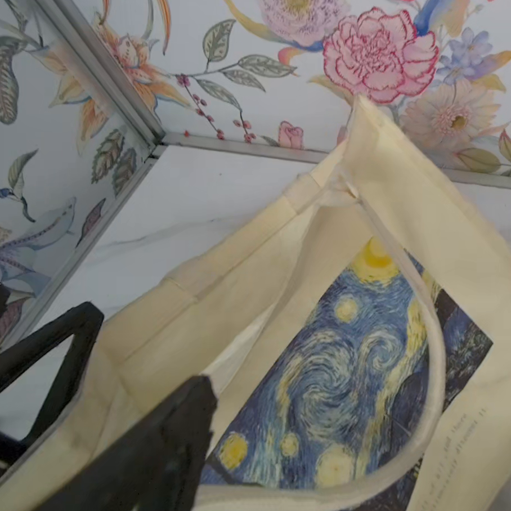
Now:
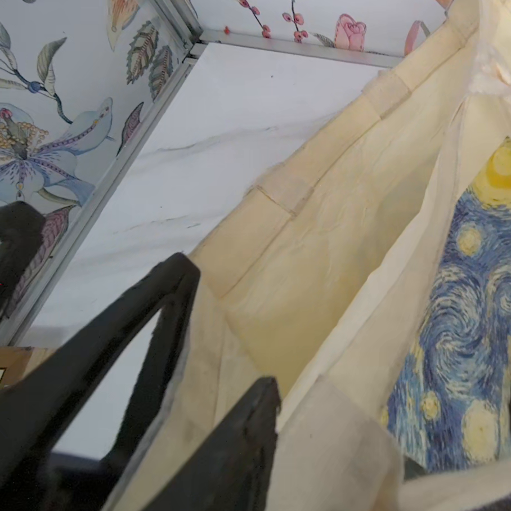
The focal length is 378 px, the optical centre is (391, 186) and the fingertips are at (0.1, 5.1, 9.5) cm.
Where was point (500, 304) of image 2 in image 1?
[372, 363]
